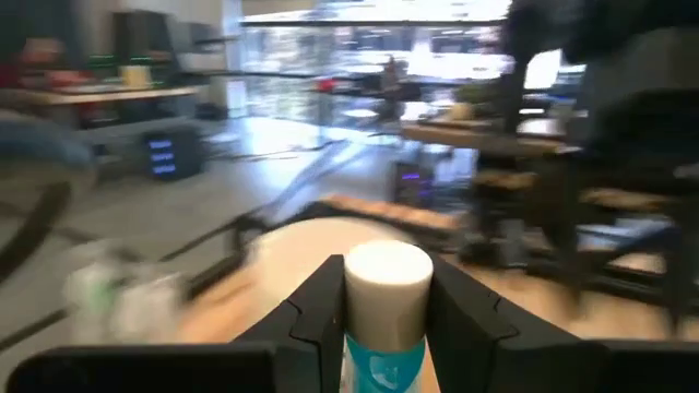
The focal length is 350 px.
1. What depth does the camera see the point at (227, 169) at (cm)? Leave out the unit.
386.9
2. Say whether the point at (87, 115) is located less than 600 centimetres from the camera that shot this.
Yes.
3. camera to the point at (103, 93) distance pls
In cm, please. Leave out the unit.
289.3
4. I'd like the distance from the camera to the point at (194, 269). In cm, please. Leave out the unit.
209.0
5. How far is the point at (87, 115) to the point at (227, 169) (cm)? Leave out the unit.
132.1
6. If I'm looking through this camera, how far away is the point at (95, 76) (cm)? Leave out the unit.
315.7
